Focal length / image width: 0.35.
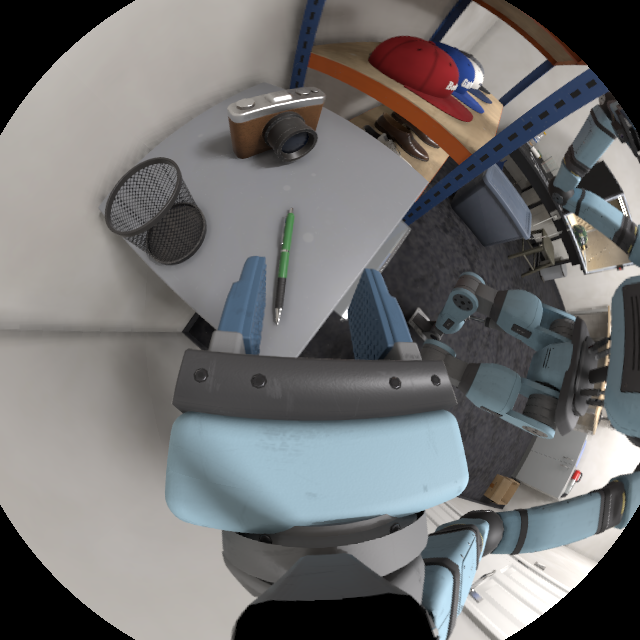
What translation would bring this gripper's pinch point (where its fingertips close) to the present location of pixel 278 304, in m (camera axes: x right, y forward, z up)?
(-0.039, 0.102, -0.003)

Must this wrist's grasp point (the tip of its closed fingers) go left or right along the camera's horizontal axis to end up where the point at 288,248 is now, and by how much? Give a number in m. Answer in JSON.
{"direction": "left", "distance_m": 0.030}

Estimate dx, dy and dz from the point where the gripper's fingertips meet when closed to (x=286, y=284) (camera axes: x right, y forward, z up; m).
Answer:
(-0.032, 0.114, 0.020)

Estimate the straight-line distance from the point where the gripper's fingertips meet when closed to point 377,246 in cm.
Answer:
17.8

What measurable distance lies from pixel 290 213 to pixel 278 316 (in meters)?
0.122

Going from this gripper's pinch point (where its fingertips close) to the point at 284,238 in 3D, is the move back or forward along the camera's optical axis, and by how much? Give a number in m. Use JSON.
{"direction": "forward", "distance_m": 0.107}

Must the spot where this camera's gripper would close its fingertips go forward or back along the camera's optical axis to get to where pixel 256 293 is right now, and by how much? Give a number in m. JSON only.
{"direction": "back", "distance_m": 0.037}

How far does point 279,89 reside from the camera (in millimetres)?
256

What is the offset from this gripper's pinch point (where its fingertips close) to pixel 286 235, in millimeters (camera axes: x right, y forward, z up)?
(-33, 107, 76)

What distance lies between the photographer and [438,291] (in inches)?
52.02

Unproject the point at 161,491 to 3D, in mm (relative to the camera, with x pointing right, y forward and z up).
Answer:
(-225, 191, -244)

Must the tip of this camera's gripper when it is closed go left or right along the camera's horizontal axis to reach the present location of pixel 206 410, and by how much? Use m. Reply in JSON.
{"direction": "left", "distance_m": 0.026}

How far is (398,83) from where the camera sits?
0.235 meters

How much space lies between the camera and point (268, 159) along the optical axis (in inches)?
9.69

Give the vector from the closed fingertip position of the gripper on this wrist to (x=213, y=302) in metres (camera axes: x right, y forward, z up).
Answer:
(-0.112, 0.097, 0.000)

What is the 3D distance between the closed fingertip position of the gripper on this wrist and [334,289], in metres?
0.128

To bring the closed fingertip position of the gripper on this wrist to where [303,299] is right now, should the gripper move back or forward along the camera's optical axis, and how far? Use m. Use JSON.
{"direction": "forward", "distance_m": 0.117}

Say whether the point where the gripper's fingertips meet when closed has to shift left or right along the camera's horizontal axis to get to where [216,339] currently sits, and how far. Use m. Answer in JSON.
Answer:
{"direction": "left", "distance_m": 0.031}
